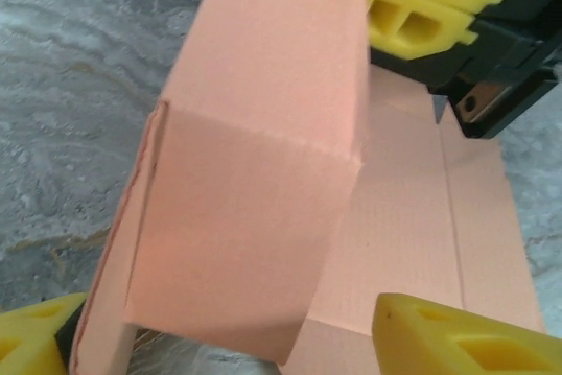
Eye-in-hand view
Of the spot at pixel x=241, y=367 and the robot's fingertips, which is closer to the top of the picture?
the robot's fingertips
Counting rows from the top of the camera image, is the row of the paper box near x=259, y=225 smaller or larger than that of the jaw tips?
smaller
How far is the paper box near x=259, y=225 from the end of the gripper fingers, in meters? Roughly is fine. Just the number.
0.03
